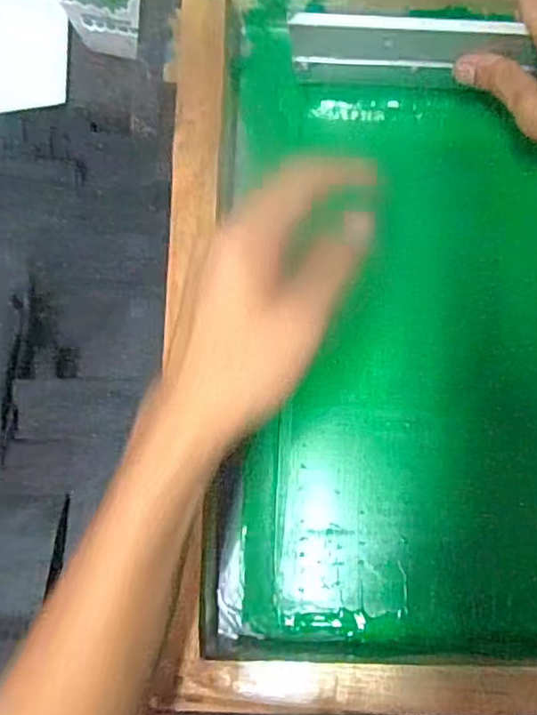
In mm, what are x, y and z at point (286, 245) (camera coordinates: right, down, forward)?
(10, -48, 269)

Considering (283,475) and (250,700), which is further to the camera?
(283,475)

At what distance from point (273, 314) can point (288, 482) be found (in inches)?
7.31

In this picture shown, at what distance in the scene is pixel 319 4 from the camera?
0.441 m

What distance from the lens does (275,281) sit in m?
0.267

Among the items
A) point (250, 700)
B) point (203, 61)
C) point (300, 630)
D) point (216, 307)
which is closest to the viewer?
point (216, 307)

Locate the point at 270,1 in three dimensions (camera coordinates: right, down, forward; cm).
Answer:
(0.5, -24.6, 44.7)

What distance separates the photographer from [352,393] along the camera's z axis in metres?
0.427

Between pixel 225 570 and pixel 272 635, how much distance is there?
0.054 metres

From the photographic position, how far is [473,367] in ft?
1.401

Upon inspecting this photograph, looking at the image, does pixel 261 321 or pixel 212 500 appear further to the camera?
pixel 212 500

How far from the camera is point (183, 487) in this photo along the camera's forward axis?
0.907 feet

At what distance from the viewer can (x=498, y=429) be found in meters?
0.416

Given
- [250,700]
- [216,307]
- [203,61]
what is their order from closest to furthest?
1. [216,307]
2. [250,700]
3. [203,61]

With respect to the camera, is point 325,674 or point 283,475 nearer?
point 325,674

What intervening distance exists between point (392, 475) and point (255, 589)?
12.3 cm

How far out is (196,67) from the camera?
43.7 centimetres

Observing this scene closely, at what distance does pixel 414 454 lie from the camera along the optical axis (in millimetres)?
418

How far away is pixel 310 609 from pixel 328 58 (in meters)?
0.365

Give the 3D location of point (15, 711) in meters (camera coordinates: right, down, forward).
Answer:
(-0.111, 0.160, 0.279)

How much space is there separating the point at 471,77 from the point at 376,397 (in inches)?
8.55

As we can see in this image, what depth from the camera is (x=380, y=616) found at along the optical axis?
391 millimetres

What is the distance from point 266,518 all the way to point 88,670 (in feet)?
0.525
